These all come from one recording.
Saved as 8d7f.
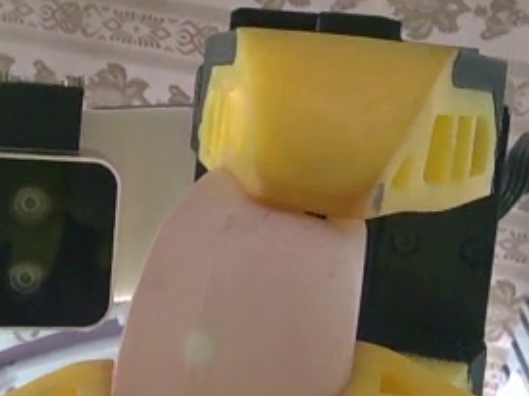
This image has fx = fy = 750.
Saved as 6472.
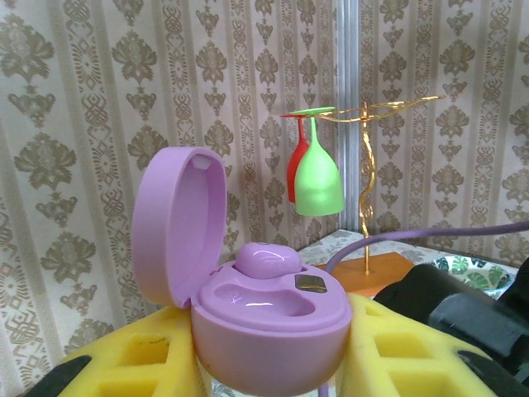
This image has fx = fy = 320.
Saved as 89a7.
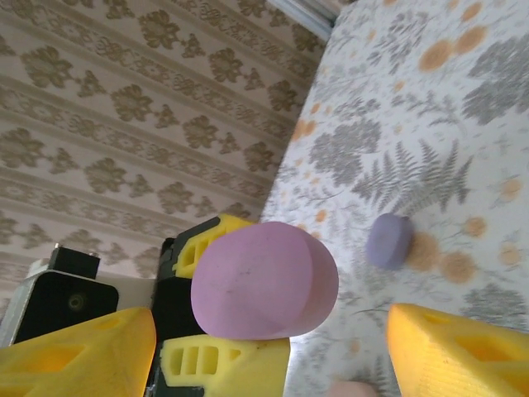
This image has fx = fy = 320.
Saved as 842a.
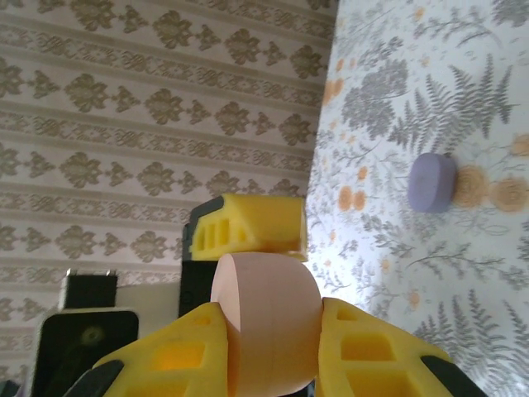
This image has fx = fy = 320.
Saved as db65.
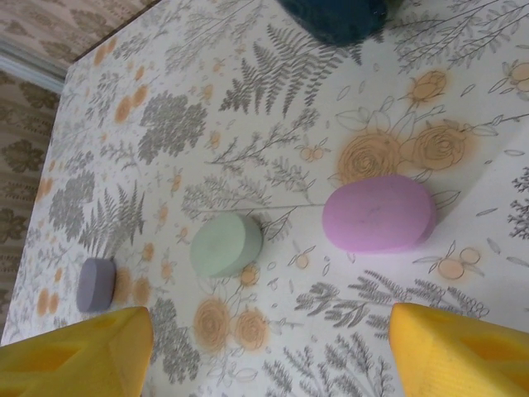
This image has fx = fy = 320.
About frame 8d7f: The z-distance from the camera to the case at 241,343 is 8.3cm.
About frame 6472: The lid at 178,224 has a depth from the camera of 8.5cm.
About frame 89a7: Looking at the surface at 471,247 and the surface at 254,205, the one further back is the surface at 254,205.
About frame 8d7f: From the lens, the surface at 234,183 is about 10.0cm away.
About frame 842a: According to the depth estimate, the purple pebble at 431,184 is 30.5cm from the camera.
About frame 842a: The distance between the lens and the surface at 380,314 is 39.4cm.
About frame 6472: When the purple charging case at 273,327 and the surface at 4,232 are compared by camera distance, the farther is the surface at 4,232.
